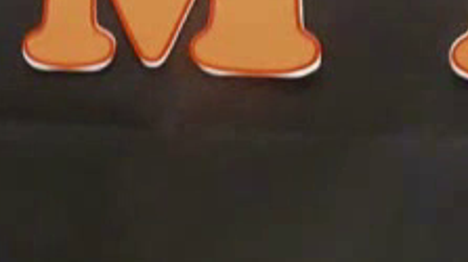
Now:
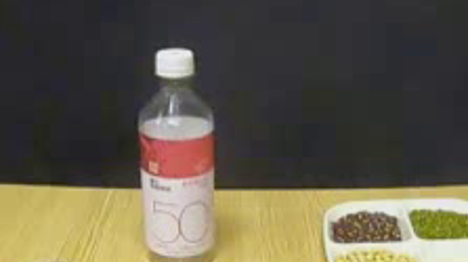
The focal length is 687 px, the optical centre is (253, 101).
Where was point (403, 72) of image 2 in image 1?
out of view
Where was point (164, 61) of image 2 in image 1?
out of view
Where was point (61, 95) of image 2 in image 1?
out of view
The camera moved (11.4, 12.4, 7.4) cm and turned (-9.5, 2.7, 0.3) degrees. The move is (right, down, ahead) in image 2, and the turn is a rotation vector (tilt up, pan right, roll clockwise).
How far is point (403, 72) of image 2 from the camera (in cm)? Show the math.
Match in image 1: out of view, so can't triangulate
Estimated depth ≈ 73.3 cm
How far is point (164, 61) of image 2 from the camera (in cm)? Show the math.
Match in image 1: out of view, so can't triangulate
Estimated depth ≈ 50.5 cm
